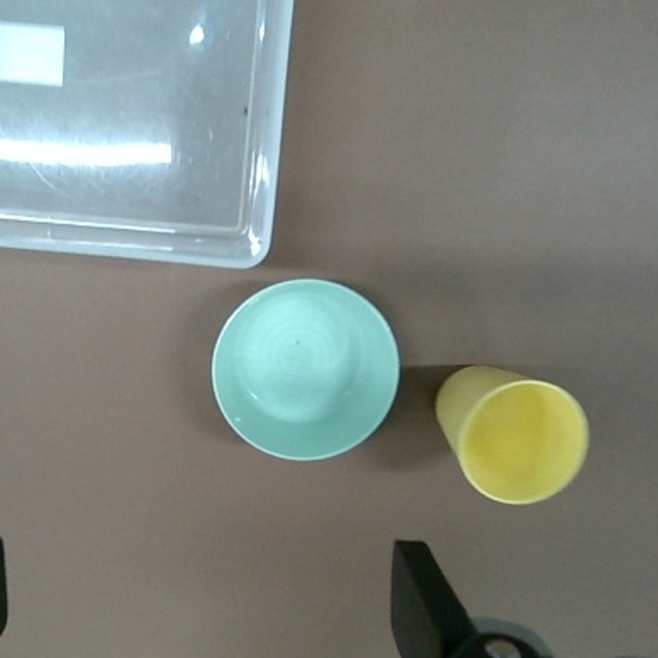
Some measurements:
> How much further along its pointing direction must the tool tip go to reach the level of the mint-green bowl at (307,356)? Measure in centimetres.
around 30.4 cm
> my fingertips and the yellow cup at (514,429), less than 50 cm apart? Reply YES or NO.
YES
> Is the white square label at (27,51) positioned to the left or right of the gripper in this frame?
left
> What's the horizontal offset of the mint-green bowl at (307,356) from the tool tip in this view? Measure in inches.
2.3 in to the right
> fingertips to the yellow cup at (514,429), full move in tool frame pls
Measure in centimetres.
20.0 cm to the right, 3.1 cm down, 28.7 cm forward
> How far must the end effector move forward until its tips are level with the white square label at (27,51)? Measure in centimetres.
around 28.3 cm
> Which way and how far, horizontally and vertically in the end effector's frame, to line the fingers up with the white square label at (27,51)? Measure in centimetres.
12.8 cm to the left, 22.1 cm up
